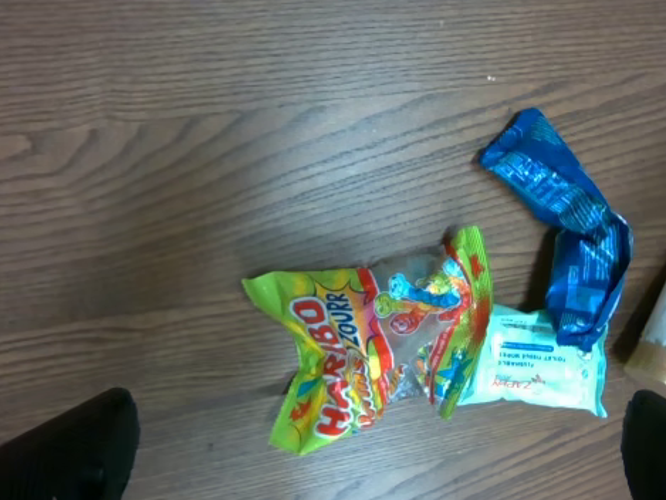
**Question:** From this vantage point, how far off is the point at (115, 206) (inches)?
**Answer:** The camera is 12.4 in from the point at (115, 206).

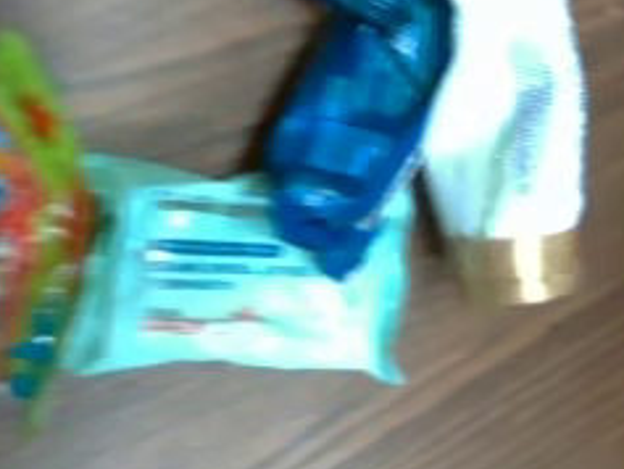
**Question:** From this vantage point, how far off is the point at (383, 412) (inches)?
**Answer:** The camera is 14.7 in from the point at (383, 412).

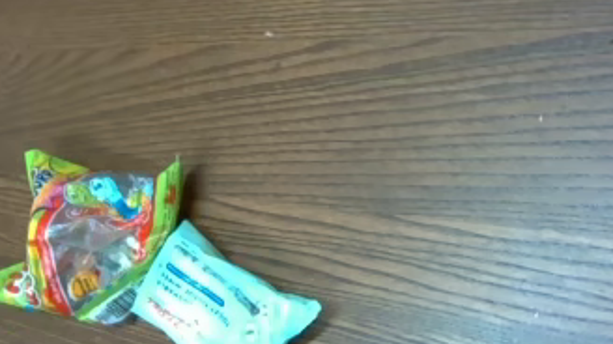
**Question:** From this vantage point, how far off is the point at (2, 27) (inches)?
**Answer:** The camera is 23.4 in from the point at (2, 27).

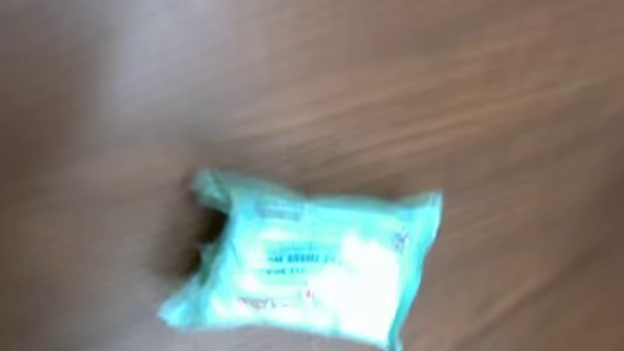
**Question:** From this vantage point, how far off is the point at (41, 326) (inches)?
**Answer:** The camera is 10.3 in from the point at (41, 326).

